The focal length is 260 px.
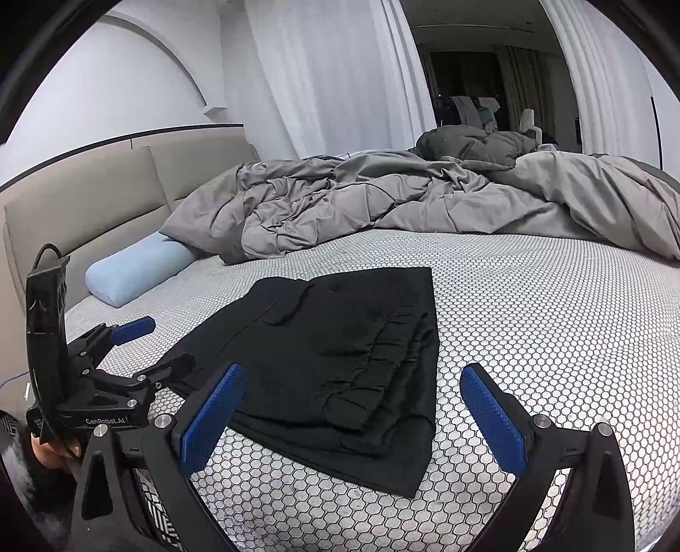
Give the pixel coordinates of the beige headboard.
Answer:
(106,200)

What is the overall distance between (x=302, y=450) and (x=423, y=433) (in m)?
0.103

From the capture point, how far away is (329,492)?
0.161m

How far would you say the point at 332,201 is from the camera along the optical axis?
0.772 m

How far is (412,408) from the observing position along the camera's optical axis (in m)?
0.202

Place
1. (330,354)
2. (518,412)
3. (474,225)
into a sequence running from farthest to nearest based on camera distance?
(474,225) → (330,354) → (518,412)

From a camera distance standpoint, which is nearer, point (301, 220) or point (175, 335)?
point (175, 335)

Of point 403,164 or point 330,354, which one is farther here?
point 403,164

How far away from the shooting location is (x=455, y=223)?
62.4 centimetres

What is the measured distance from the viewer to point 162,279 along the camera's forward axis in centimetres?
79.4

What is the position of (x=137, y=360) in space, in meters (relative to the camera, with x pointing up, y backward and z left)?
(-0.129, -0.366, 0.402)

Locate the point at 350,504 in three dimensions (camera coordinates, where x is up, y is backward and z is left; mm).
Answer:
(-160, -149, -2)

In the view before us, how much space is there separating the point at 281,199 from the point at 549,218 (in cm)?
86.0

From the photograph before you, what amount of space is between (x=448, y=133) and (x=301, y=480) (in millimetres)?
1050

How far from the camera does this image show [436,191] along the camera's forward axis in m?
0.693

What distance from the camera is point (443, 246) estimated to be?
565 millimetres

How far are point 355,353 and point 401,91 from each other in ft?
8.700

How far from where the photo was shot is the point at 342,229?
29.42 inches
